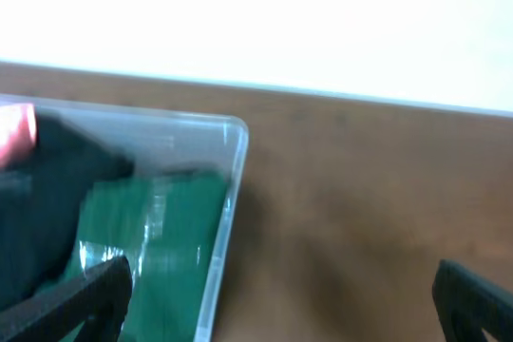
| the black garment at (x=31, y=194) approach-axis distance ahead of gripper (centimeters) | 17.7 |
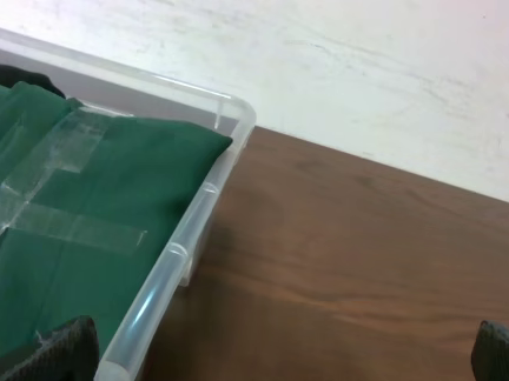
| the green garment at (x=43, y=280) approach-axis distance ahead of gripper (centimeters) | 4.9 |
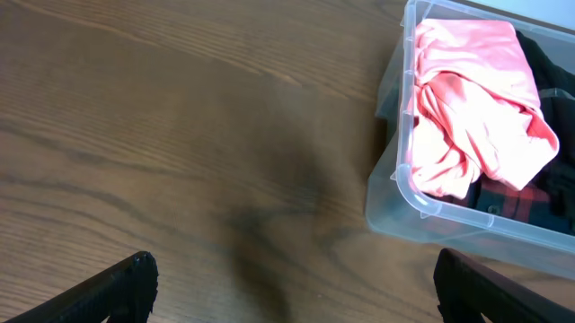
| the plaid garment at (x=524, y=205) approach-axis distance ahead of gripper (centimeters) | 14.0 |
